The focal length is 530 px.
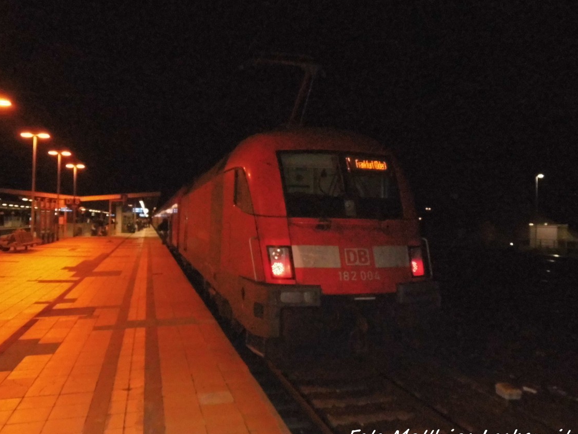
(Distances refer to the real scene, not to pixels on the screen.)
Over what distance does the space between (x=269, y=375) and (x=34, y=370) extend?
9.35 ft

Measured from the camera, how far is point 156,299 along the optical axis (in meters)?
11.7

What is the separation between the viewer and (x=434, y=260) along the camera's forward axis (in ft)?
85.4

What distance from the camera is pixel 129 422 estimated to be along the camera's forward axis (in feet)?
15.4

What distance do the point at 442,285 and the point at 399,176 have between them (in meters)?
10.1

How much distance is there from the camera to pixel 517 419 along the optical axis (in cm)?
508

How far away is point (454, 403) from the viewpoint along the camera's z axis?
18.1ft

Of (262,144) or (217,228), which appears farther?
(217,228)

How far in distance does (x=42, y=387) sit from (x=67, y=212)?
1912 inches

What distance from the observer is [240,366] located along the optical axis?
6544 millimetres

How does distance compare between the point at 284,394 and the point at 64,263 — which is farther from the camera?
the point at 64,263

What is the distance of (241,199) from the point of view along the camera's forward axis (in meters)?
6.58

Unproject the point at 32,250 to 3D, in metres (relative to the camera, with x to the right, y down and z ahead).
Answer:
(-11.80, 1.56, 24.26)

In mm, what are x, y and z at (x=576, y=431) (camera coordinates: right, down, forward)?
(2599, 1942, 4834)

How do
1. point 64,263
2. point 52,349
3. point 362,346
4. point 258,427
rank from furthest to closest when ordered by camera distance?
point 64,263
point 52,349
point 362,346
point 258,427

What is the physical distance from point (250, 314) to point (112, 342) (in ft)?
9.16

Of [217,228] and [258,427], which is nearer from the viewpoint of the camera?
[258,427]

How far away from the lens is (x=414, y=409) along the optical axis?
5308 millimetres

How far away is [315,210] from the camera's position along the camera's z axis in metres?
6.27

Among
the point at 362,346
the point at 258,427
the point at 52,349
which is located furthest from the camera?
the point at 52,349

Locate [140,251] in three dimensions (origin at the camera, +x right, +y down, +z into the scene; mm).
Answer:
(-7374, 1733, 26262)

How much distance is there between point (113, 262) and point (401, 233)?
1593cm

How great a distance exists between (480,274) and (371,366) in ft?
49.3
